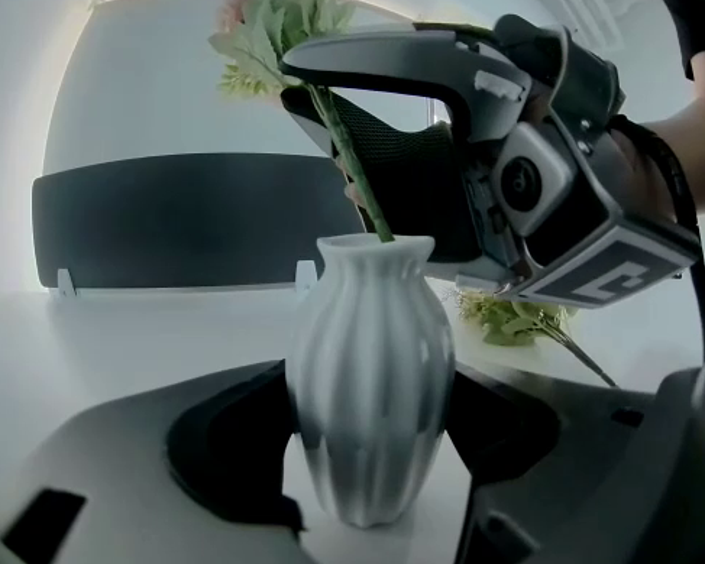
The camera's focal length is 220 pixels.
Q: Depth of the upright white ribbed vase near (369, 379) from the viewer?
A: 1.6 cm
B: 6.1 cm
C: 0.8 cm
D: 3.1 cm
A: B
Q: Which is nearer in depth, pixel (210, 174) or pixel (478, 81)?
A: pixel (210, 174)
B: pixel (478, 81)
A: B
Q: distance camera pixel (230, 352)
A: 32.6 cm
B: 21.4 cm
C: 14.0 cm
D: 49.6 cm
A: B
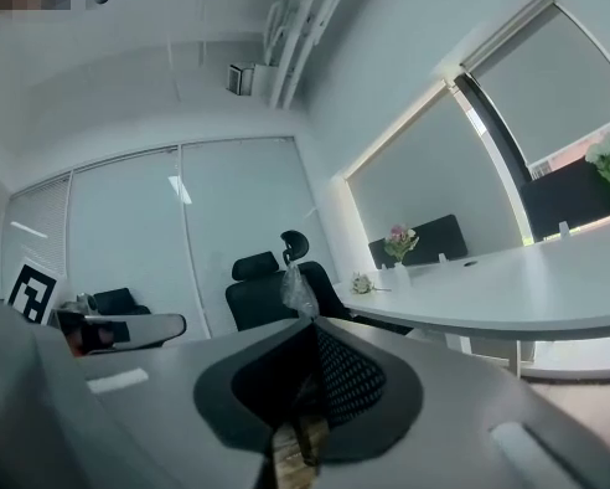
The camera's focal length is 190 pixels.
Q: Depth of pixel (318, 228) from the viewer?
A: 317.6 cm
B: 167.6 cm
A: B
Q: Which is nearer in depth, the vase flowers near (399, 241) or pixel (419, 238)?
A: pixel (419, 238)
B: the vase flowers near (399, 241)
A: B
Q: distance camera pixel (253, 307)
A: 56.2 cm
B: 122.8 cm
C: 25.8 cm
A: B
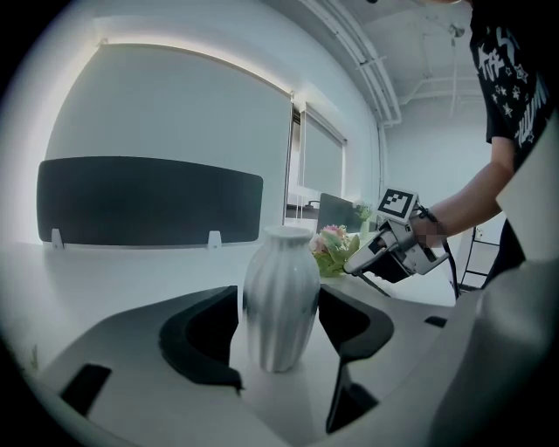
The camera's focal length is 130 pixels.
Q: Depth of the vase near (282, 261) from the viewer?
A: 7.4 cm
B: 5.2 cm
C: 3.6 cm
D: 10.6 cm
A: A
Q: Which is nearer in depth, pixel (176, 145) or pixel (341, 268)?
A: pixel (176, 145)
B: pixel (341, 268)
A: B
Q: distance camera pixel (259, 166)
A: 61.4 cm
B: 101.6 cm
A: A
